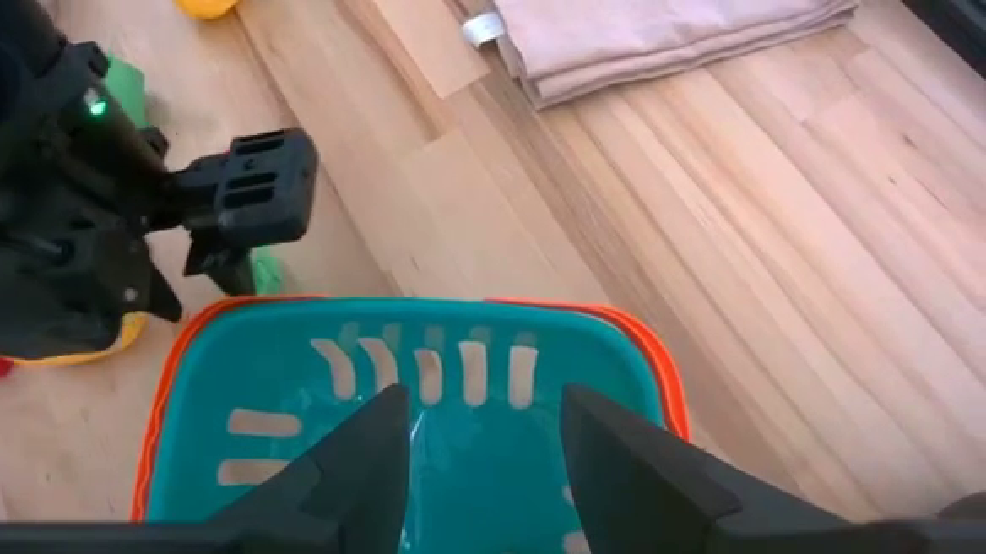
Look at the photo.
> The beige cloth at 583,44: how far in front of the fingers, along the direction the hand points, in cm? Reply in plain English.
29.5 cm in the pointing direction.
> How far away is the basket at 279,360 from the hand's fingertips, in cm? Reply in plain English.
Roughly 20.5 cm.
> Left or right of the claw is the beige cloth at 583,44? Reply in plain English.
Should be right.
